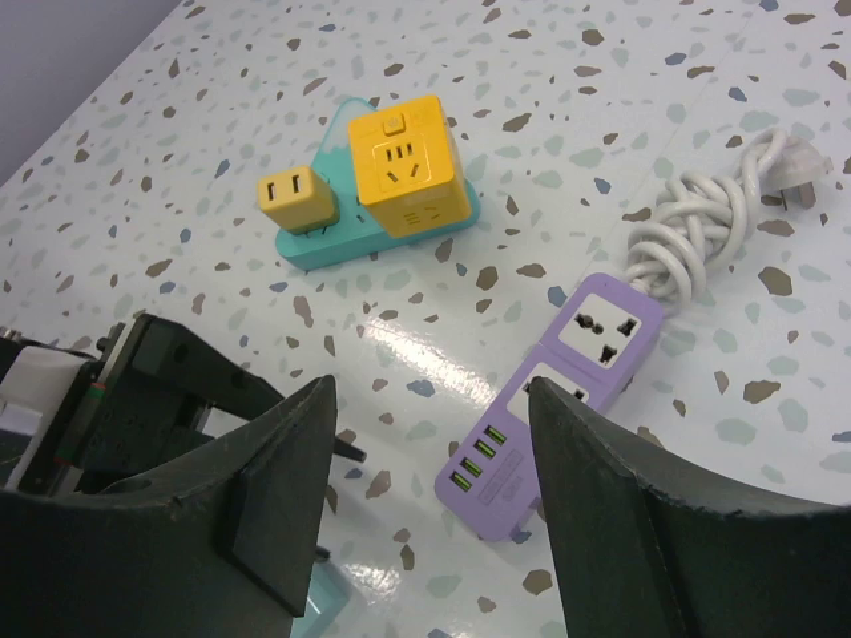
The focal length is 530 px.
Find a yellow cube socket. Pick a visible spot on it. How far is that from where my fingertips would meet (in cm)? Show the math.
Where the fingertips would meet: pixel (431, 390), depth: about 14.9 cm
Yellow cube socket: pixel (297, 198), depth: about 33.4 cm
Forward = object depth - fingertip depth = 33.4 - 14.9 = 18.5 cm
Right of the fingertips: about -8.7 cm
Down from the fingertips: about -10.0 cm
Distance = sqrt(forward^2 + right^2 + down^2) = sqrt(18.5^2 + (-8.7)^2 + (-10.0)^2) = 22.8 cm
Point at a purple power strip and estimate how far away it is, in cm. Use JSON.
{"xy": [604, 331], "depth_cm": 28.7}
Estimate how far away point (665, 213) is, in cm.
29.1
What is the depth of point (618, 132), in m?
0.382
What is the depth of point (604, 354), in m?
0.283
